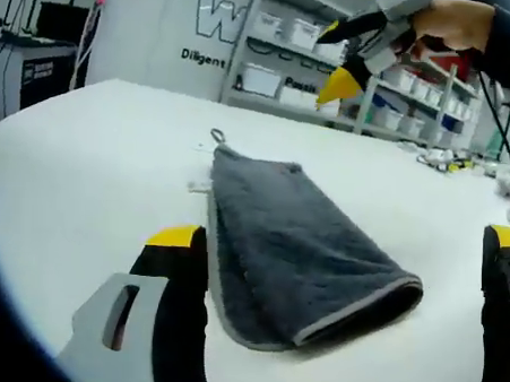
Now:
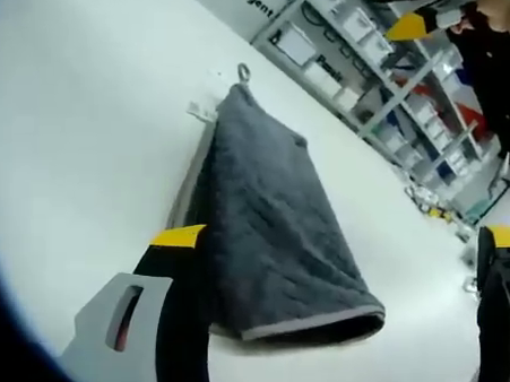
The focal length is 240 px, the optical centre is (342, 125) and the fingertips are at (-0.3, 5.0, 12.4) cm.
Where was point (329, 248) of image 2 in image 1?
[349, 246]
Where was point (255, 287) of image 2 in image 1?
[290, 301]
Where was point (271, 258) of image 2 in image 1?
[298, 274]
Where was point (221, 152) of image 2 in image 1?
[226, 211]
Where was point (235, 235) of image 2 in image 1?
[262, 268]
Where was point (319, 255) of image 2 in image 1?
[341, 256]
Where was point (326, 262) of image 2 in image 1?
[349, 259]
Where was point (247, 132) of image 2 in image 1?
[242, 184]
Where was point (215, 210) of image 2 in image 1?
[238, 256]
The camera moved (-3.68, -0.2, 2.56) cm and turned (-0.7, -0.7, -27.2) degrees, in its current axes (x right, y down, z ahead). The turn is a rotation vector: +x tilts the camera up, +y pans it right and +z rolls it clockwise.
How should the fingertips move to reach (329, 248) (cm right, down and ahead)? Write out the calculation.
In image 1: (349, 246)
Lens distortion: too large to triangulate
Estimated depth ≈ 21.8 cm
Right of the camera ≈ -1.3 cm
Down from the camera ≈ 12.3 cm
From the fingertips = (right, down, depth) - fingertips = (-1.3, 12.3, 21.8) - (-0.3, 5.0, 12.4) = (-1.0, 7.3, 9.4) cm
Between the fingers? no
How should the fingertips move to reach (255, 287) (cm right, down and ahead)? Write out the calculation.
In image 1: (290, 301)
Lens distortion: too large to triangulate
Estimated depth ≈ 11.1 cm
Right of the camera ≈ -5.1 cm
Down from the camera ≈ 9.6 cm
From the fingertips = (right, down, depth) - fingertips = (-5.1, 9.6, 11.1) - (-0.3, 5.0, 12.4) = (-4.8, 4.6, -1.3) cm
Between the fingers? no
